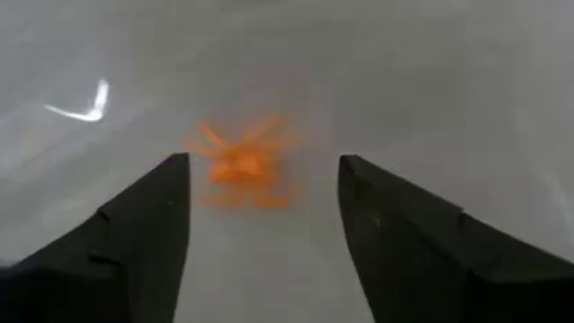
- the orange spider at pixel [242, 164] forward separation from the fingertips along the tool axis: 1.6 cm.
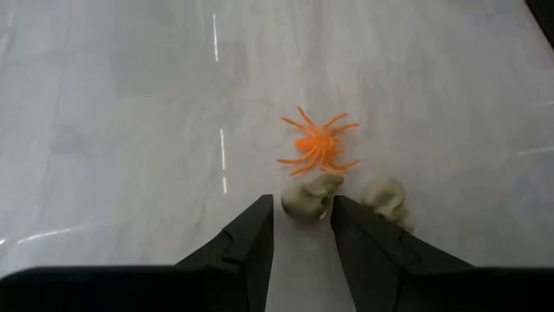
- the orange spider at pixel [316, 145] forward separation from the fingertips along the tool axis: 1.5 cm.
